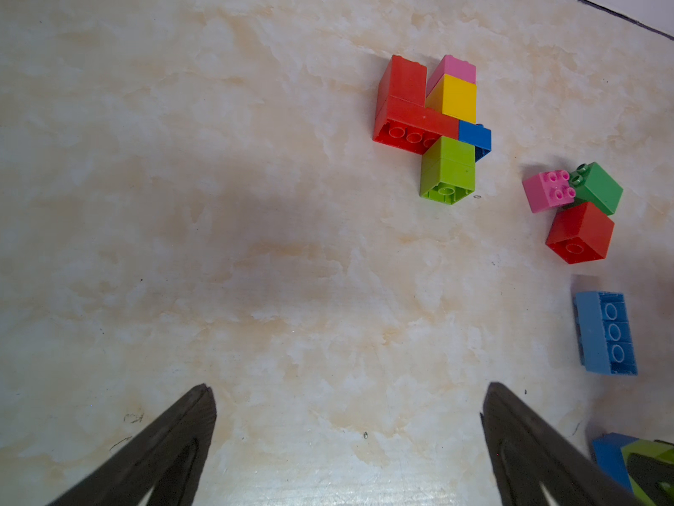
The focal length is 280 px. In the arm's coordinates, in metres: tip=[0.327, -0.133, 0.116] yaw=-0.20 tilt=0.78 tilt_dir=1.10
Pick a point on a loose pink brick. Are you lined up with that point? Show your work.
Loose pink brick: at (547, 193)
Where the gripper would land if lowered straight down: (305, 364)
Gap right in the image ~ 0.216 m
Gap up in the image ~ 0.134 m
Image right, in the arm's axes = (cos(yaw), sin(yaw)) = (cos(-0.20), sin(-0.20)) = (0.980, -0.199)
Image up, in the arm's axes = (-sin(yaw), cos(yaw)) = (0.199, 0.980)
Move = gap right * image right + gap up * image up = 0.216 * (0.980, -0.199) + 0.134 * (0.199, 0.980) = (0.238, 0.088) m
Target = tip + move = (0.327, -0.133) + (0.238, 0.088) = (0.565, -0.045) m
Distance to move = sqrt(0.238**2 + 0.088**2) = 0.254 m
Lined up (within 0.02 m)? 0.254 >= 0.02, so no
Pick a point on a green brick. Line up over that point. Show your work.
Green brick: at (600, 188)
Where the gripper would land if lowered straight down: (305, 364)
Gap right in the image ~ 0.264 m
Gap up in the image ~ 0.138 m
Image right, in the arm's axes = (cos(yaw), sin(yaw)) = (cos(-0.20), sin(-0.20)) = (0.980, -0.199)
Image up, in the arm's axes = (-sin(yaw), cos(yaw)) = (0.199, 0.980)
Move = gap right * image right + gap up * image up = 0.264 * (0.980, -0.199) + 0.138 * (0.199, 0.980) = (0.286, 0.083) m
Target = tip + move = (0.327, -0.133) + (0.286, 0.083) = (0.613, -0.050) m
Distance to move = sqrt(0.286**2 + 0.083**2) = 0.298 m
Lined up before the move (within 0.02 m)? 0.298 >= 0.02, so no
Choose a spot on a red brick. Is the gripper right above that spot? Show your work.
Red brick: at (580, 232)
Where the gripper would land if lowered straight down: (305, 364)
Gap right in the image ~ 0.229 m
Gap up in the image ~ 0.096 m
Image right, in the arm's axes = (cos(yaw), sin(yaw)) = (cos(-0.20), sin(-0.20)) = (0.980, -0.199)
Image up, in the arm's axes = (-sin(yaw), cos(yaw)) = (0.199, 0.980)
Move = gap right * image right + gap up * image up = 0.229 * (0.980, -0.199) + 0.096 * (0.199, 0.980) = (0.244, 0.049) m
Target = tip + move = (0.327, -0.133) + (0.244, 0.049) = (0.571, -0.084) m
Distance to move = sqrt(0.244**2 + 0.049**2) = 0.249 m
Lined up (within 0.02 m)? 0.249 >= 0.02, so no
